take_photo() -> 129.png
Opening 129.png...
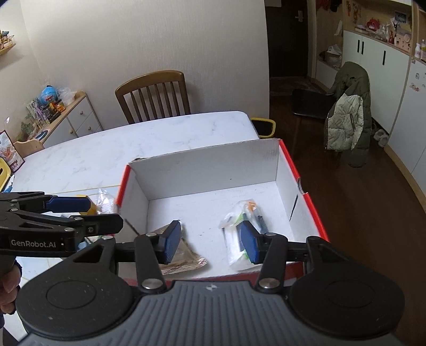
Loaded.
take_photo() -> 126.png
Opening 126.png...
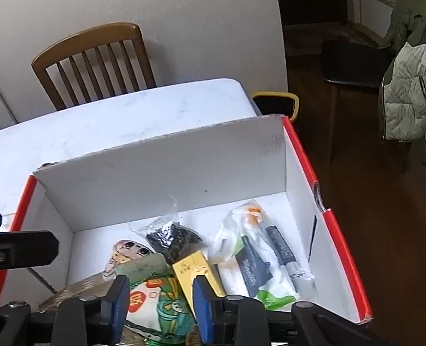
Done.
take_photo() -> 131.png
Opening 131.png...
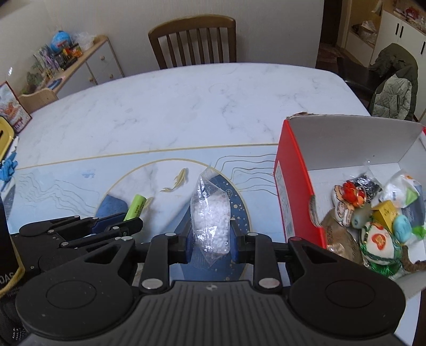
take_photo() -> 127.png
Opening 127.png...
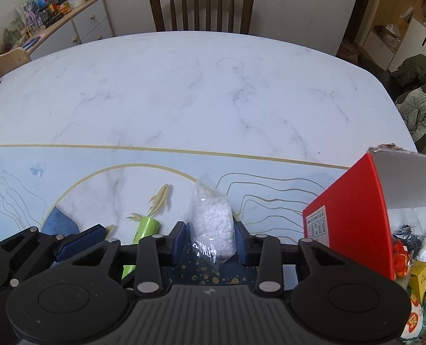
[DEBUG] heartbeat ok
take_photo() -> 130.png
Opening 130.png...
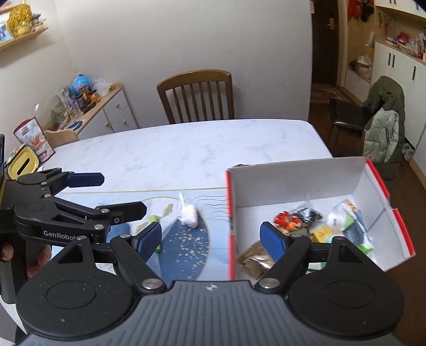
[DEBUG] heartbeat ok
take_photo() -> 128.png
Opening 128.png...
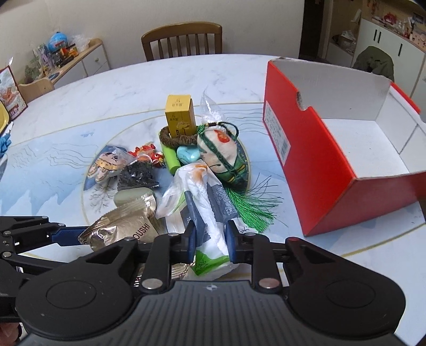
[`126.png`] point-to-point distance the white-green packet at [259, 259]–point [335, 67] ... 47.4 inches
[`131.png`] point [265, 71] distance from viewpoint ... 17.3 inches
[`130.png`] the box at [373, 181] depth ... 11.0 inches
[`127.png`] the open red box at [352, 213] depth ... 4.2 inches
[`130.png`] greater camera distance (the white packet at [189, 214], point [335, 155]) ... Point [335, 155]
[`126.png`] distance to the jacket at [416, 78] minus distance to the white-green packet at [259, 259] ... 27.6 inches
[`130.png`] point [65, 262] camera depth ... 2.4 inches
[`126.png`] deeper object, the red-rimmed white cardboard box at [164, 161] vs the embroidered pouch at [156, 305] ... The red-rimmed white cardboard box
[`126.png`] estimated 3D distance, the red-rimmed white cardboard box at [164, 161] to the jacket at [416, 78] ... 42.1 inches
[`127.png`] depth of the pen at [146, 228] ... 6.2 inches
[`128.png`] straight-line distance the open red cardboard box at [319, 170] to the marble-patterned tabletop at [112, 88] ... 20.6 inches
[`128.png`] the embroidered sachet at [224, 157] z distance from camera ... 8.3 inches
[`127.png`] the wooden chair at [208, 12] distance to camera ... 29.3 inches
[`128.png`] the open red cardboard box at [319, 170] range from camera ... 6.2 inches
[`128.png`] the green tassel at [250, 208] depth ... 8.8 inches
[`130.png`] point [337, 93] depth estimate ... 90.8 inches
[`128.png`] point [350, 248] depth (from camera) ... 7.1 inches
